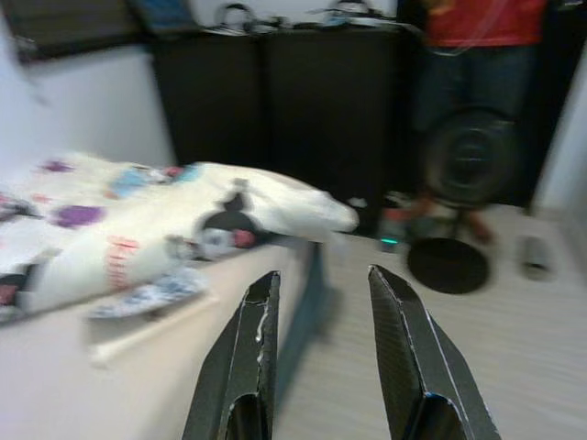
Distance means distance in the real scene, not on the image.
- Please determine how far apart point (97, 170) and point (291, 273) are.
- roughly 70cm
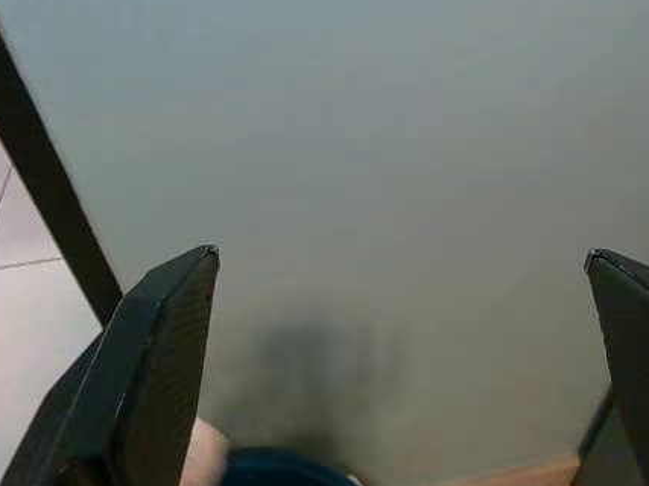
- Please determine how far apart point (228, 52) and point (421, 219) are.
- roughly 18cm
